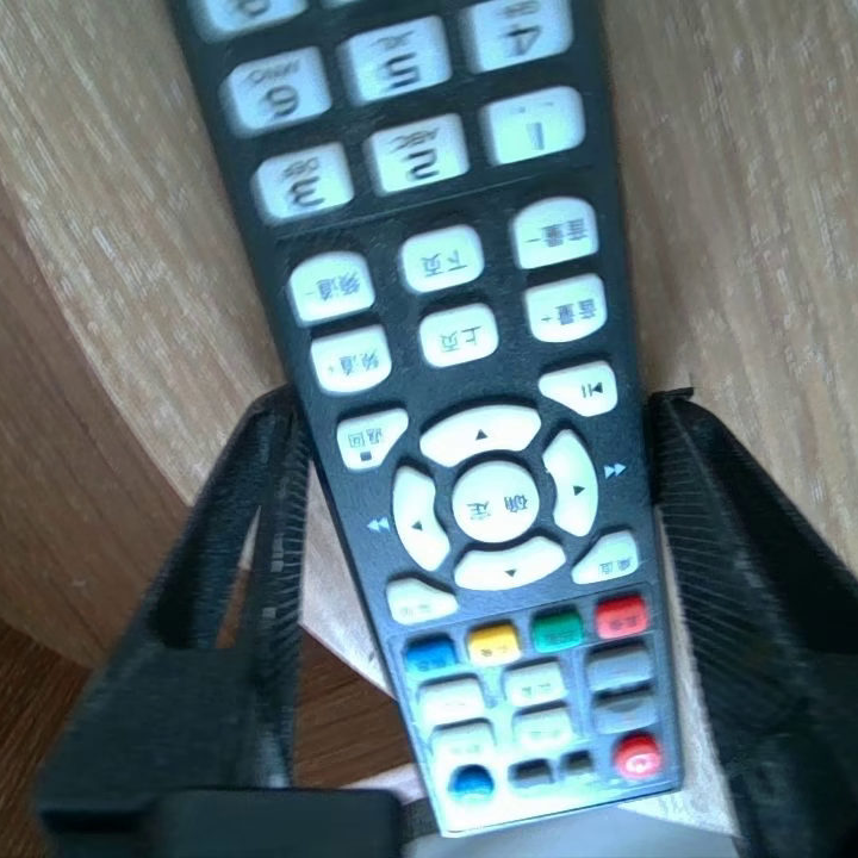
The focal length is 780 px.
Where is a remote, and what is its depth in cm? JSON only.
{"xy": [410, 114], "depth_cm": 9.7}
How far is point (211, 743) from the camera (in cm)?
6.7
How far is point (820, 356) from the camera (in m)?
0.129
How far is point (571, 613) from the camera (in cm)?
12.2
